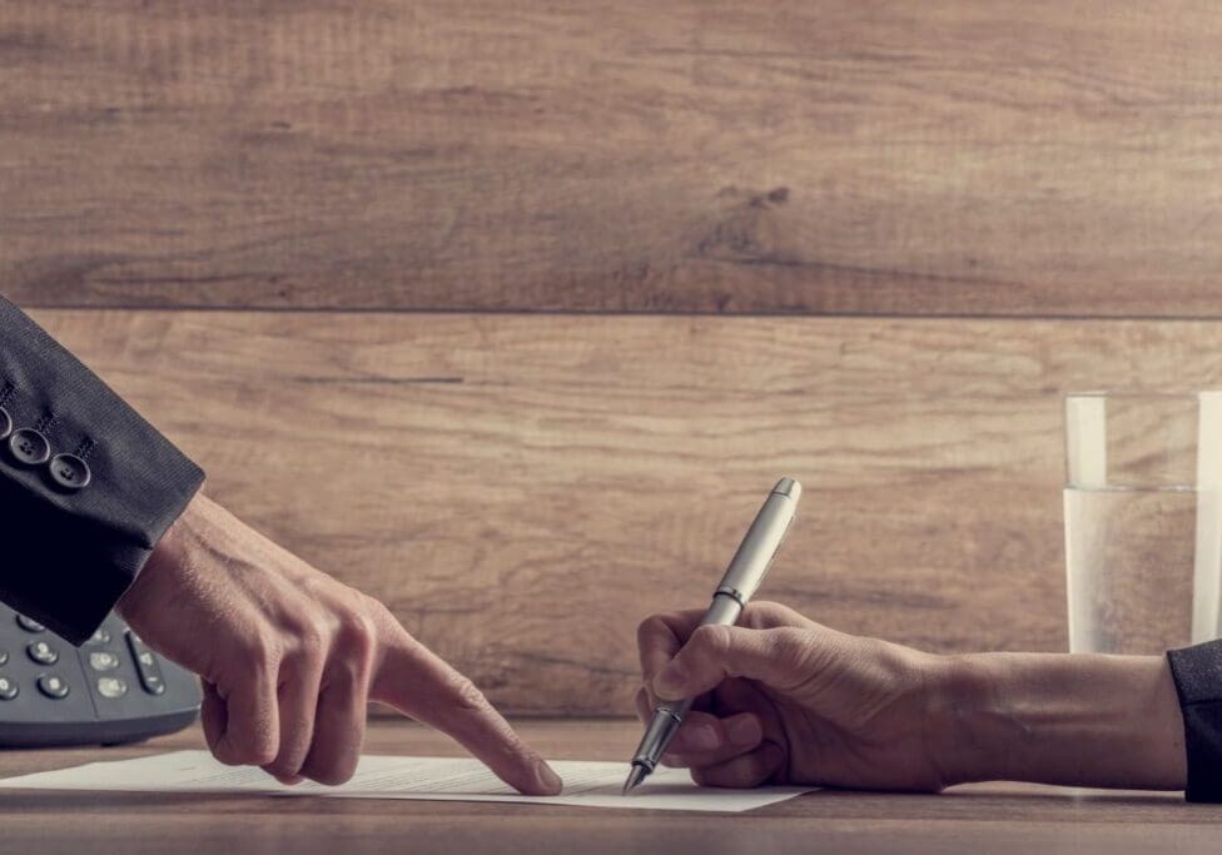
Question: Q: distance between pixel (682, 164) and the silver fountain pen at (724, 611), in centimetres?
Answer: I'd say 31.7 centimetres.

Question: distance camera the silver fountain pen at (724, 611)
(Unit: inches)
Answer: Approximately 37.8 inches.

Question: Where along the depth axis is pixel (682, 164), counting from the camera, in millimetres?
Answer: Looks like 1208 millimetres.

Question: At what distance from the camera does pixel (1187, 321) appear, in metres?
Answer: 1.211 metres or so.

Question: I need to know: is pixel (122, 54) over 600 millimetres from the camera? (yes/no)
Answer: Yes.

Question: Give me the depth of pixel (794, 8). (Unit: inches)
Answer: Looks like 47.9 inches.

